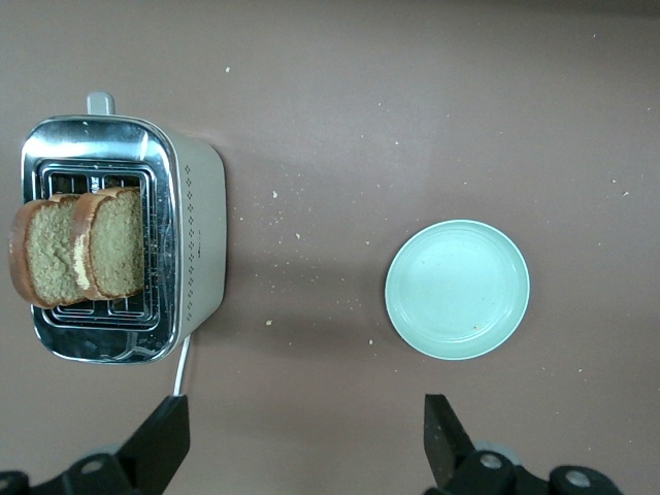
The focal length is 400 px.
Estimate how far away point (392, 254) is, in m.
0.568
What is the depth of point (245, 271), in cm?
57.5
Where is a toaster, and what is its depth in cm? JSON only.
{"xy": [93, 152], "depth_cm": 37.4}
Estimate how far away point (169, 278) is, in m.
0.394
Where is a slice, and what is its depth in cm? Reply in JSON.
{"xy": [39, 244], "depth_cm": 35.3}
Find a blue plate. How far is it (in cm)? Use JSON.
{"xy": [457, 286], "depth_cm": 56.8}
